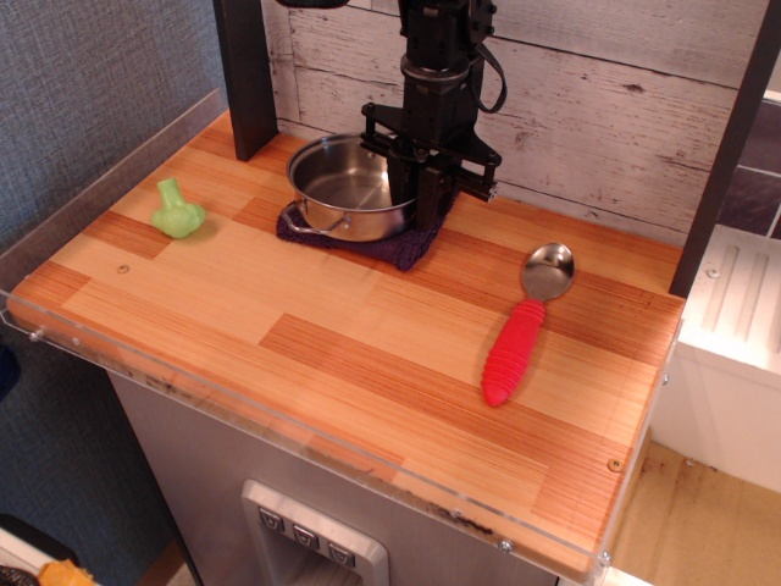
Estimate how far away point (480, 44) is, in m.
0.43
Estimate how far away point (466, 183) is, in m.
0.46
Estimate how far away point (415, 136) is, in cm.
45.6
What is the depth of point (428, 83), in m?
0.42
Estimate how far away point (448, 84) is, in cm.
42.1
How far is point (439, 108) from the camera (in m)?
0.43
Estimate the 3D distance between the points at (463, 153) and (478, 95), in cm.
4.5
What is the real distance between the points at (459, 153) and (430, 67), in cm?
5.3
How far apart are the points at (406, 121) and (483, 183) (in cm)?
6.1
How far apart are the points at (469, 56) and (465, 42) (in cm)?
2.8
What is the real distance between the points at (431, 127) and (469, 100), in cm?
3.2
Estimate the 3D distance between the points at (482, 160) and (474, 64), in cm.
5.8
